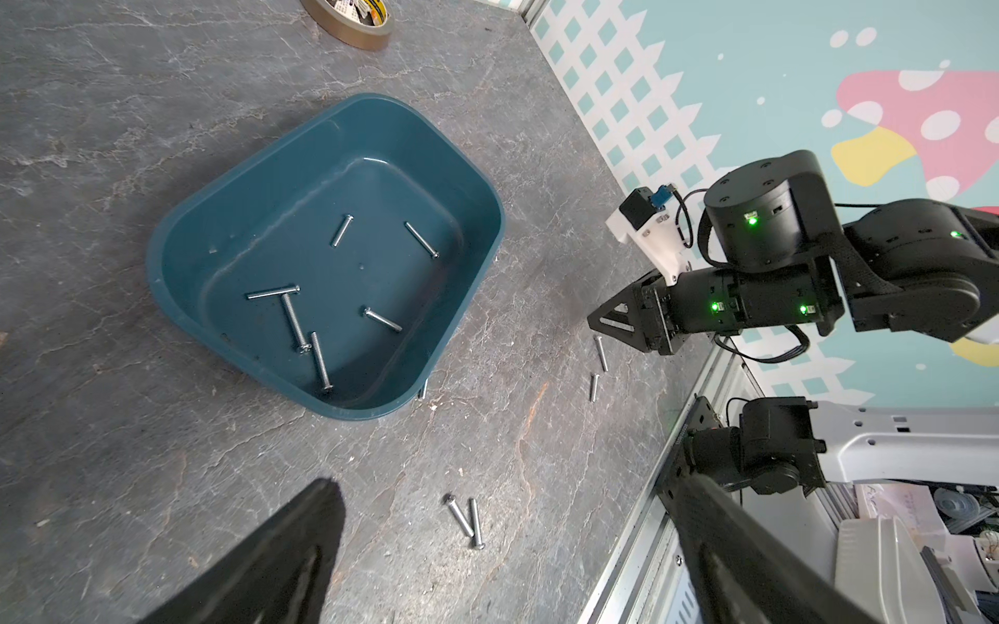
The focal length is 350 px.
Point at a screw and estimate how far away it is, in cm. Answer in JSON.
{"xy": [449, 499], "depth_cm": 27.5}
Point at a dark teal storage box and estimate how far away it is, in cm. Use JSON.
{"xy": [369, 163], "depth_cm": 33.9}
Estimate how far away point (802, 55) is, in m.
0.502
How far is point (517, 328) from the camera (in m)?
0.384
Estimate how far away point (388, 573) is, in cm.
23.8
